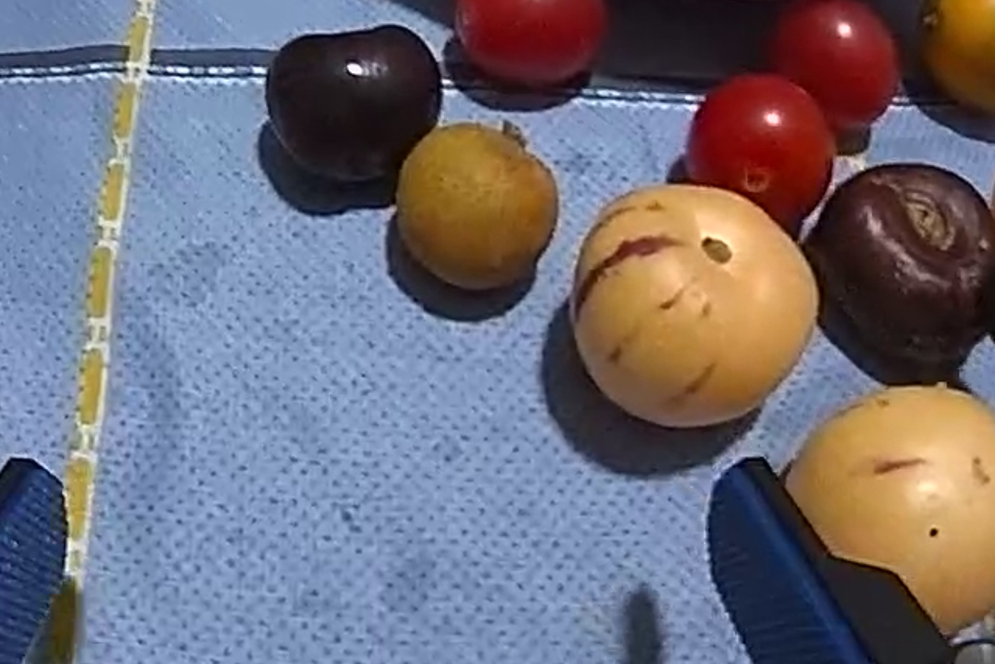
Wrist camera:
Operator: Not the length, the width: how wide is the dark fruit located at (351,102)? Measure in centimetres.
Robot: About 3.1 cm, judging by the image.
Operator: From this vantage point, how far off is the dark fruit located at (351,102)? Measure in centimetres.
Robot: It's roughly 16.8 cm from the lens.
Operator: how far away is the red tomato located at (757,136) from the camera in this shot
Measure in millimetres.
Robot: Around 162 mm.
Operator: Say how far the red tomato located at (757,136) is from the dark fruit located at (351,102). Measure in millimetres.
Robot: Estimated: 73 mm.
